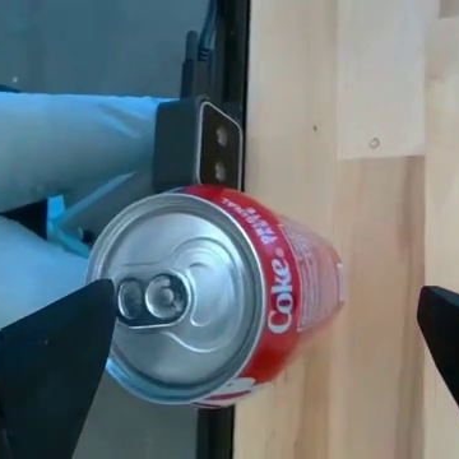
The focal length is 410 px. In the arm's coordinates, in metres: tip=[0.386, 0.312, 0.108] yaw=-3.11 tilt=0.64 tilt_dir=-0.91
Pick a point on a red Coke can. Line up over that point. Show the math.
Red Coke can: pixel (204, 306)
Going straight down, the gripper lands at: (277, 300)
Gap right in the picture ≈ -0.017 m
Gap up in the picture ≈ -0.001 m
Picture right, in the arm's axes = (cos(yaw), sin(yaw)) = (cos(-3.11), sin(-3.11)) = (-1.000, -0.032)
Picture up, in the arm's axes = (-sin(yaw), cos(yaw)) = (0.032, -1.000)
Move = gap right · picture right + gap up · picture up = -0.017 · (-1.000, -0.032) + (-0.001) · (0.032, -1.000) = (0.017, 0.002) m
Target = tip + move = (0.386, 0.312) + (0.017, 0.002) = (0.403, 0.314) m
Length of the move = √(0.017² + 0.002²) = 0.017 m
Lined up already (within 0.02 m)? 0.017 < 0.02, so yes
